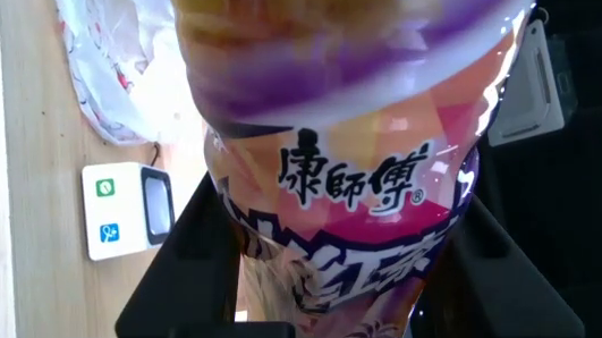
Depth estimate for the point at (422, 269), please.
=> 8.7 cm
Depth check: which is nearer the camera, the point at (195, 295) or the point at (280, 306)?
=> The point at (195, 295)
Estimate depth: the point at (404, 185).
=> 6.9 cm
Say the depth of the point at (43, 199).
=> 31.3 cm
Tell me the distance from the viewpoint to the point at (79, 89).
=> 38.4 cm
